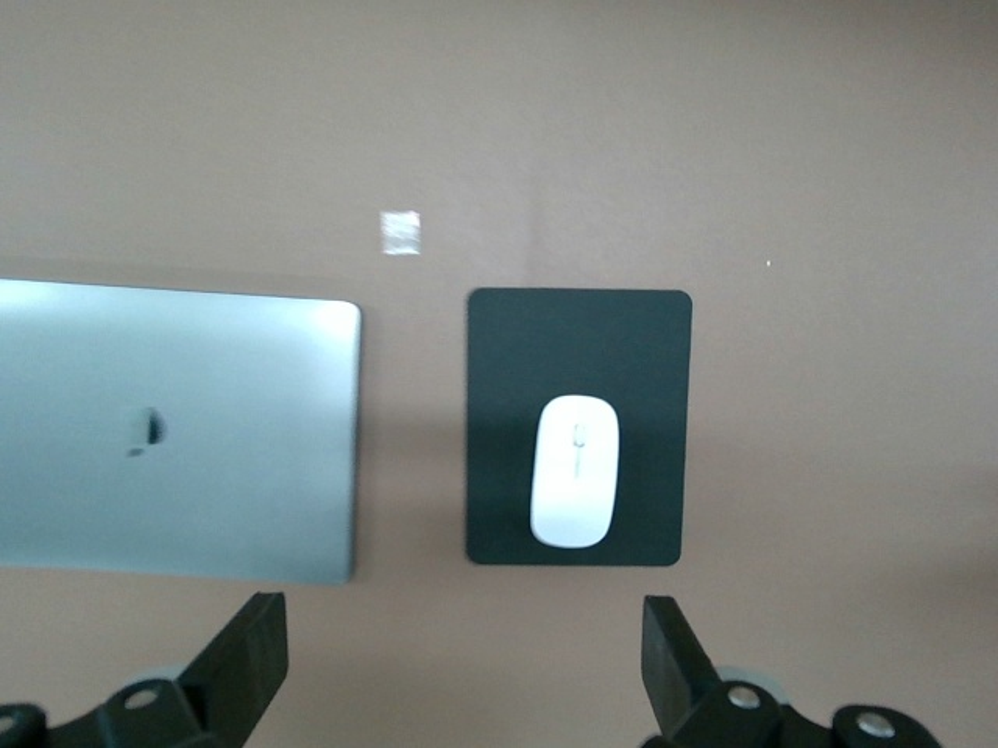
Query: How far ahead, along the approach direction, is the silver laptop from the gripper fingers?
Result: approximately 27.0 cm
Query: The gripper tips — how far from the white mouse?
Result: approximately 28.3 cm
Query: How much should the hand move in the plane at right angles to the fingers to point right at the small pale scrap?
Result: 6.3 cm left, 14.8 cm up
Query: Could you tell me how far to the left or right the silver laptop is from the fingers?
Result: 22.5 cm left
